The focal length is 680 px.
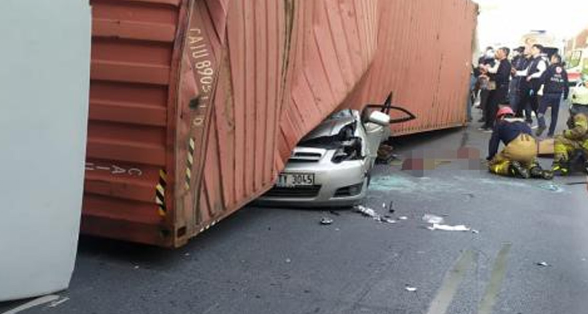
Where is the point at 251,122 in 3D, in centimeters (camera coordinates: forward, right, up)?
(568, -36, 29)

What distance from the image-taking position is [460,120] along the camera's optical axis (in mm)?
15825

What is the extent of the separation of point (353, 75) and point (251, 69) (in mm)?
2840

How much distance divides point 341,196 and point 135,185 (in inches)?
111

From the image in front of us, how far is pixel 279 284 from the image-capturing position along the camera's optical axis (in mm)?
4721

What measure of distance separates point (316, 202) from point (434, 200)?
5.90ft

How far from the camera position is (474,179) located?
31.8ft

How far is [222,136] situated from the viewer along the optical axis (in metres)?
5.19

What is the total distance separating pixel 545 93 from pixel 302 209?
1043 cm

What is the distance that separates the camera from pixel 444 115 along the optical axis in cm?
1425

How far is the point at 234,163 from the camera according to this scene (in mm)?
5500

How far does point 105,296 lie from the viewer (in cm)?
433

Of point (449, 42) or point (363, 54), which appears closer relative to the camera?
point (363, 54)

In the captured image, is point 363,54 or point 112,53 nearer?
point 112,53

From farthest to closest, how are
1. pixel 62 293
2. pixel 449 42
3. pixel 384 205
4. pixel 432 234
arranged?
pixel 449 42 → pixel 384 205 → pixel 432 234 → pixel 62 293

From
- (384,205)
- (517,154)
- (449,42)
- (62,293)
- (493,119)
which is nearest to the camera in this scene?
(62,293)

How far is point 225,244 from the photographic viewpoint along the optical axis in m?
5.63

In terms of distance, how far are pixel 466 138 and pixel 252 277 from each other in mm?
11166

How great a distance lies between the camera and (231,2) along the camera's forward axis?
199 inches

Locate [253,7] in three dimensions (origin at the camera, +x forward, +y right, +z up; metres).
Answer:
(5.40, -0.32, 1.18)

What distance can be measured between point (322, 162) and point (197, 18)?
258 centimetres

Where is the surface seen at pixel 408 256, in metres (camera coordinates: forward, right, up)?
(5.59, 0.94, -0.82)

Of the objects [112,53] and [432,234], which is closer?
[112,53]
